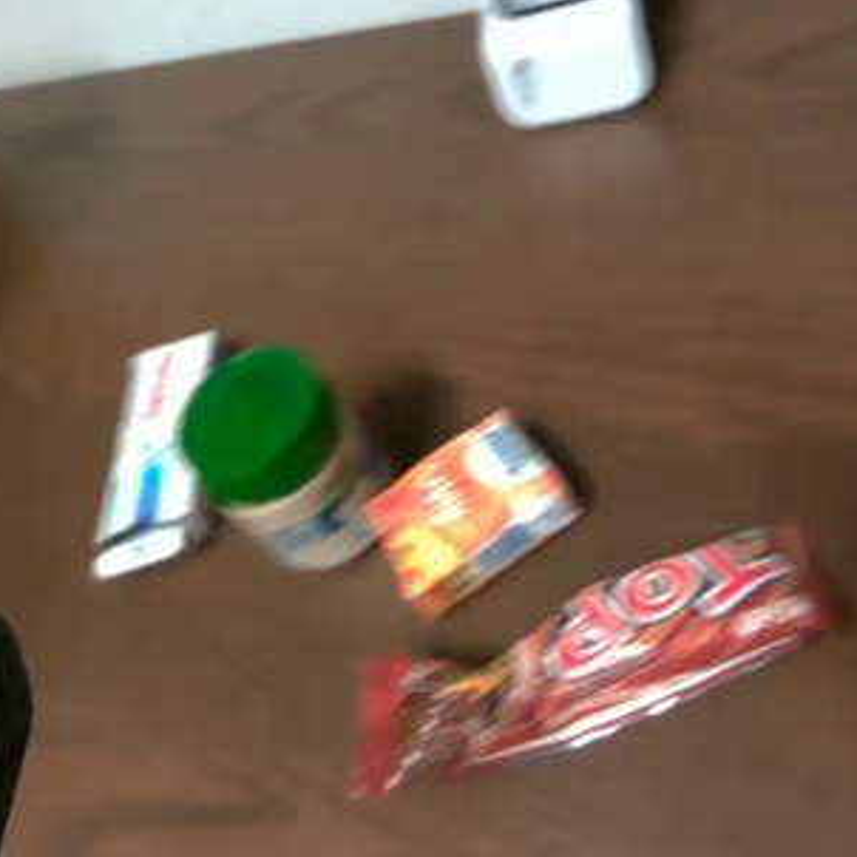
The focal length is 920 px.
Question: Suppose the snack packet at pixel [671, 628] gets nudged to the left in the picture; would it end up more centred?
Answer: Yes

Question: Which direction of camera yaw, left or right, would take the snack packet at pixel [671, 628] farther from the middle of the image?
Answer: Left

